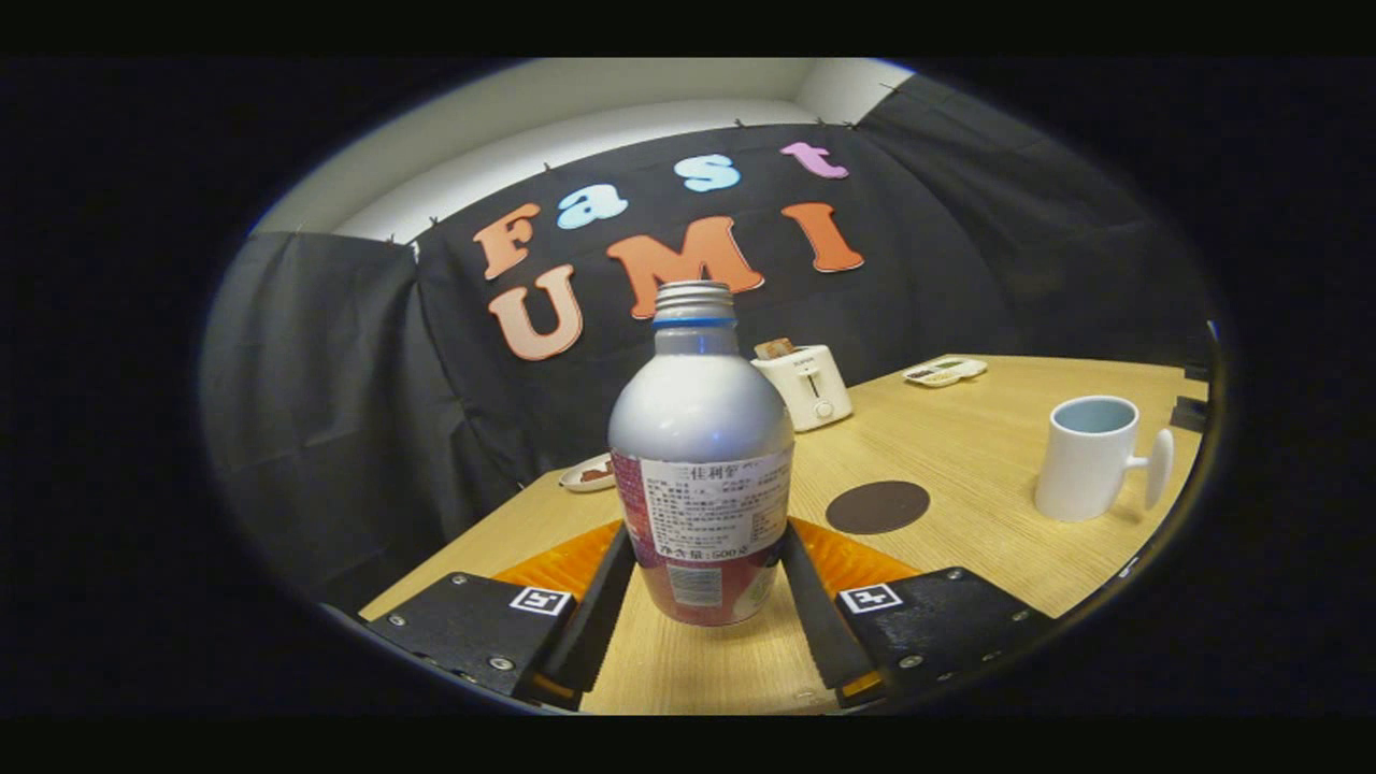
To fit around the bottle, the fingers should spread 5.9 cm.
